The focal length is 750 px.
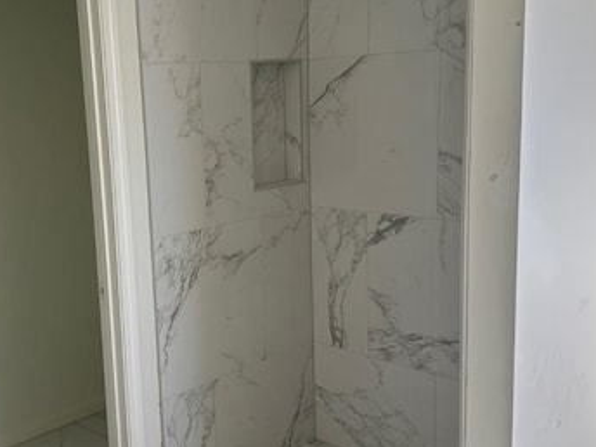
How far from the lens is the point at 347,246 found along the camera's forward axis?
321 centimetres

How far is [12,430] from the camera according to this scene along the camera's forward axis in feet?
11.3

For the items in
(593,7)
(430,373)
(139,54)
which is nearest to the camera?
(593,7)

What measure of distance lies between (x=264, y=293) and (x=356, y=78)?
95 centimetres

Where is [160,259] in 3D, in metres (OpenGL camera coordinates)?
(-0.50, -0.13, -2.70)

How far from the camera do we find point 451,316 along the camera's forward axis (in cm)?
296

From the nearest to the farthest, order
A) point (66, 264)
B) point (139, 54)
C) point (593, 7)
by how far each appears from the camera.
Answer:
point (593, 7)
point (139, 54)
point (66, 264)

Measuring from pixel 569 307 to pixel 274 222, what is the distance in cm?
140

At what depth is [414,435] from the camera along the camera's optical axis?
3.13 meters

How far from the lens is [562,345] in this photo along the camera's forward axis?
1992 millimetres

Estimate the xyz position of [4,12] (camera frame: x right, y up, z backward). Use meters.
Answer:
(-1.30, 0.94, -3.20)

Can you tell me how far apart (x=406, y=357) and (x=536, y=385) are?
1217 mm

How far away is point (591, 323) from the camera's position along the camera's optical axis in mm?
2134

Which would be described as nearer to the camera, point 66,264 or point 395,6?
point 395,6

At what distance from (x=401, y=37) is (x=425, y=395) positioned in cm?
141

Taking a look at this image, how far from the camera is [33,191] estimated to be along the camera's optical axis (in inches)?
134

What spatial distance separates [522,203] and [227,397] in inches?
65.6

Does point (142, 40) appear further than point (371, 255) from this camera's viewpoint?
No

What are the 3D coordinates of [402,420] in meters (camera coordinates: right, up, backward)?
(0.43, -0.81, -3.16)

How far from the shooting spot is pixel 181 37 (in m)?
2.67

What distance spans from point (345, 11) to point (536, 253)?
1559 millimetres

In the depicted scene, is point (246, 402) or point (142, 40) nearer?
point (142, 40)

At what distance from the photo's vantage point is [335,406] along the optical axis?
3386 mm
